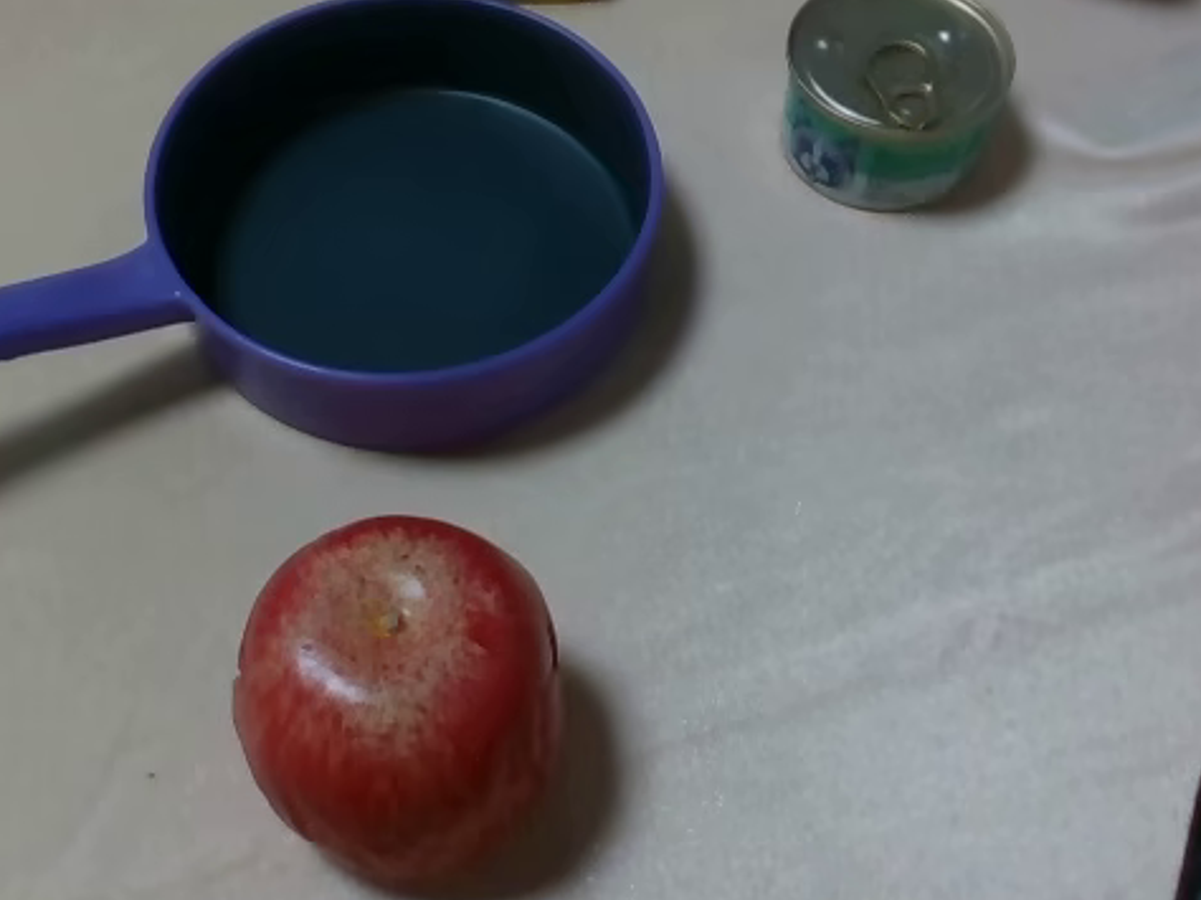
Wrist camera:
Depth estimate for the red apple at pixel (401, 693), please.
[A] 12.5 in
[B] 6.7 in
A
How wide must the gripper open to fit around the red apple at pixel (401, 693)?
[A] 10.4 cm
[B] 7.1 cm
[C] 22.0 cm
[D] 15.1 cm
B
